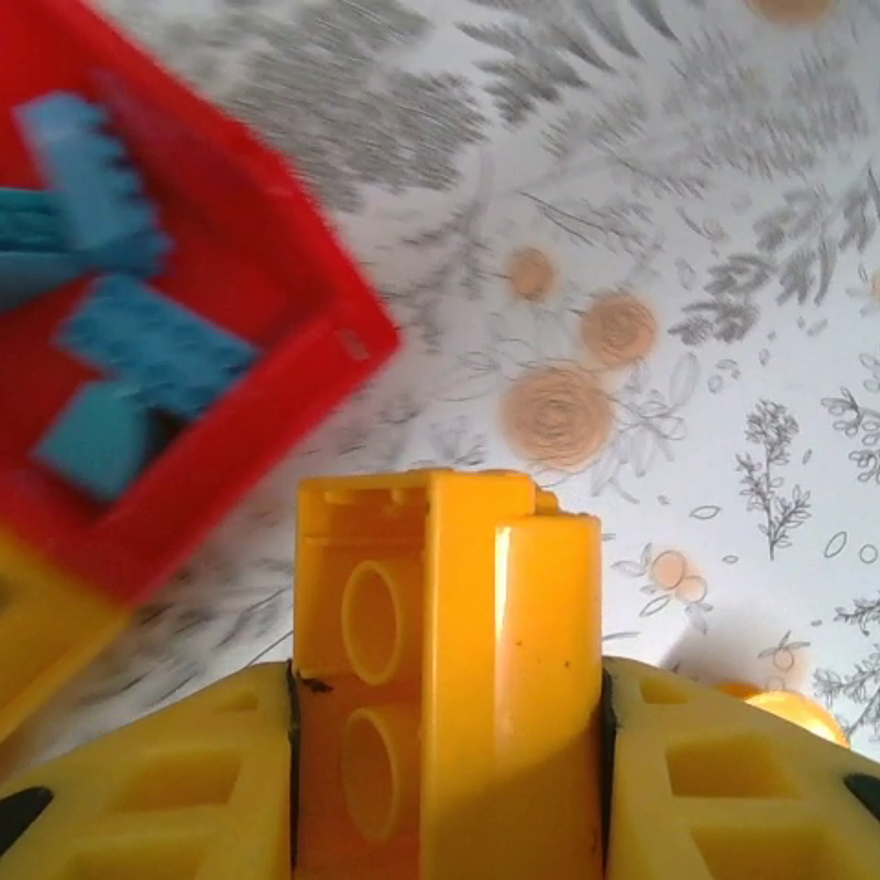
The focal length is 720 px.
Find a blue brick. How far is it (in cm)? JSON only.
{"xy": [129, 330], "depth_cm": 24.0}
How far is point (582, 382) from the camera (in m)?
0.259
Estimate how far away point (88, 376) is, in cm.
25.7
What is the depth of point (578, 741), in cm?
7.1
